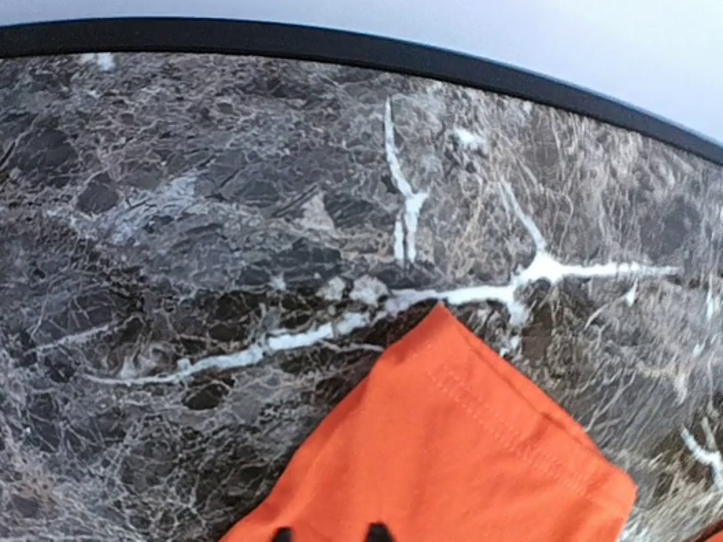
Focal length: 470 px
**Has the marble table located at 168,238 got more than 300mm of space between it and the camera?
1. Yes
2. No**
2

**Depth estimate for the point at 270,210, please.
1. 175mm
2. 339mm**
1

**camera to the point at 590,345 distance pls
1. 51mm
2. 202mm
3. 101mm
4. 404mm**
2

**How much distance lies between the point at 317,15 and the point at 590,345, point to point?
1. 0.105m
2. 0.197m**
2

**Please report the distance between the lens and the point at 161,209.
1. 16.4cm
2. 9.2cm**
1

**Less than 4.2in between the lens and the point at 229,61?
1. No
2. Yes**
1

